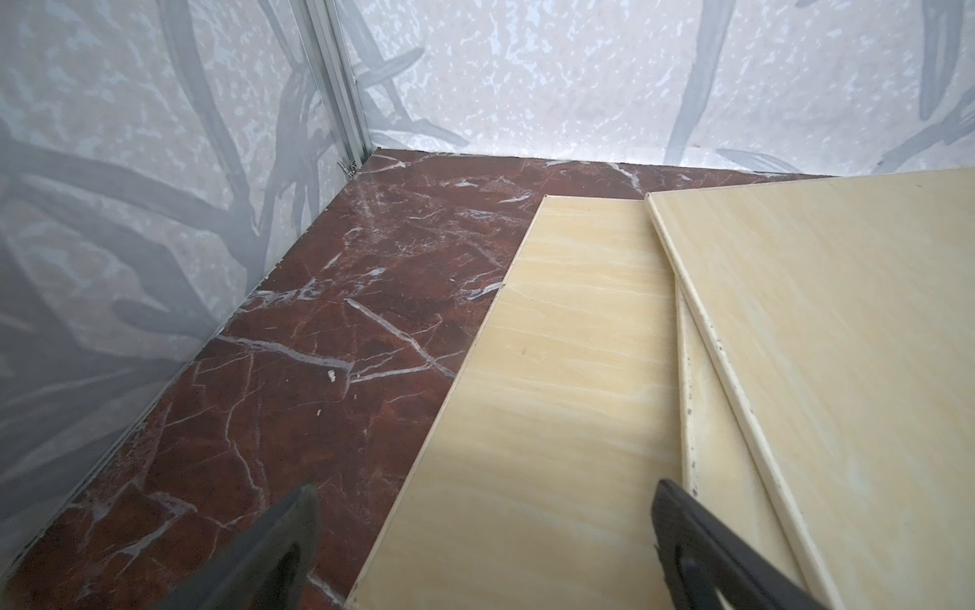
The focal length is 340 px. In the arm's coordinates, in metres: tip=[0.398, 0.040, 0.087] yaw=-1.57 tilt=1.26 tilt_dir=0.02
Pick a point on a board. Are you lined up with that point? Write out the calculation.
Board: pixel (519, 524)
Where the gripper would land if lowered vertically: (491, 552)
Gap right in the image ≈ 0.012 m
Gap up in the image ≈ 0.009 m
Image right, in the arm's axes = (cos(yaw), sin(yaw)) = (cos(-1.57), sin(-1.57)) = (0.001, -1.000)
Image up, in the arm's axes = (-sin(yaw), cos(yaw)) = (1.000, 0.001)
Move = gap right × image right + gap up × image up = 0.012 × (0.001, -1.000) + 0.009 × (1.000, 0.001) = (0.009, -0.012) m
Goal = tip + move = (0.398, 0.040) + (0.009, -0.012) = (0.407, 0.028) m
Length of the move = √(0.009² + (-0.012)²) = 0.015 m
Lined up (within 0.02 m)? 0.015 < 0.02, so yes
